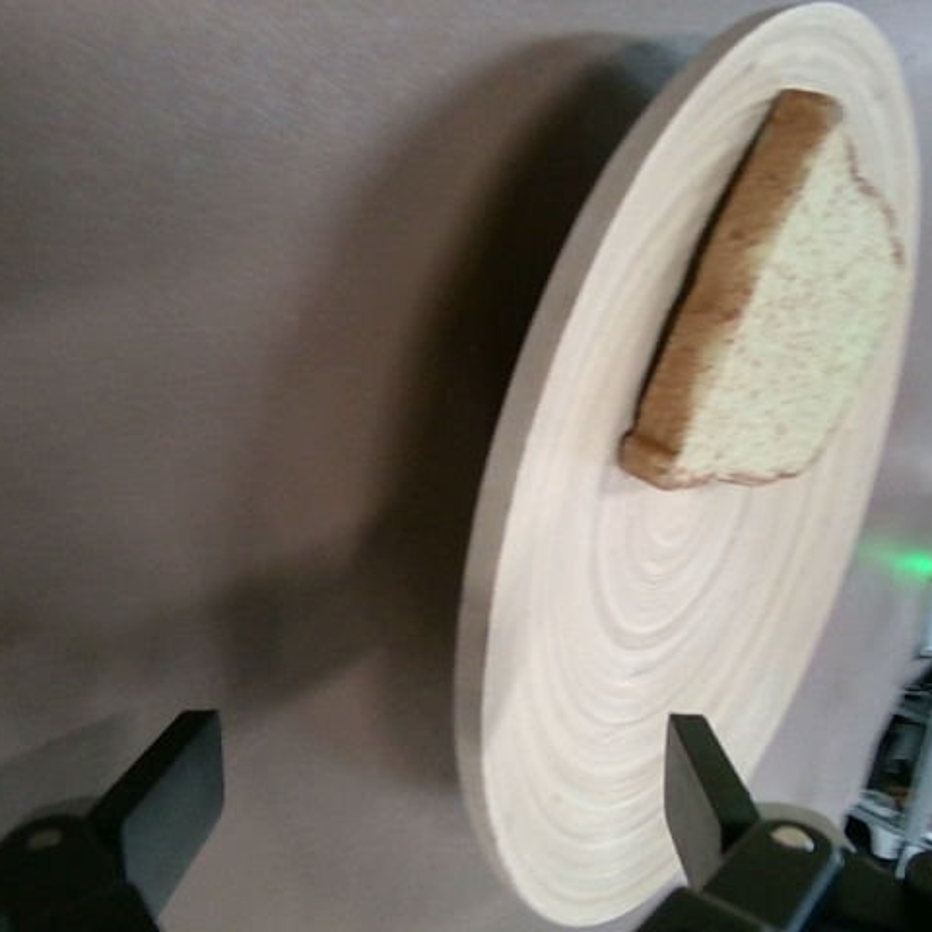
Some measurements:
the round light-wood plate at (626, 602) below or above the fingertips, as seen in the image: above
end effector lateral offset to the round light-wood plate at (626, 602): 5.8 cm right
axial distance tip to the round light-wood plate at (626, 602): 10.6 cm
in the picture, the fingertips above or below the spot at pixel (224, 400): below
